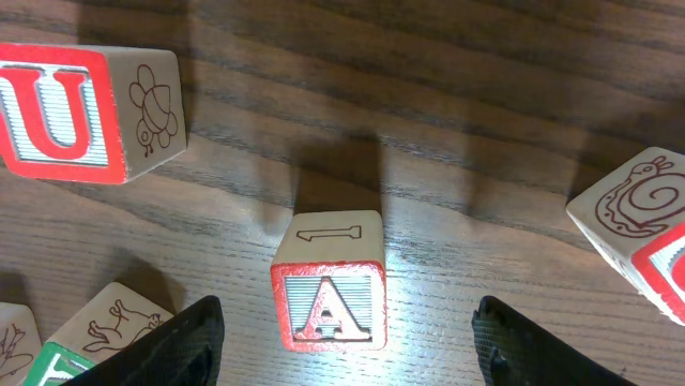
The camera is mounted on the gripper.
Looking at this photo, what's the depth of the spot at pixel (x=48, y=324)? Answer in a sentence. Its depth is about 5.6 inches.
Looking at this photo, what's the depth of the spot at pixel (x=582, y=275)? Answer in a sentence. Its depth is about 4.6 inches.
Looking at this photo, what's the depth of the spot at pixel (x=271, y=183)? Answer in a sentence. Its depth is about 4.4 inches.
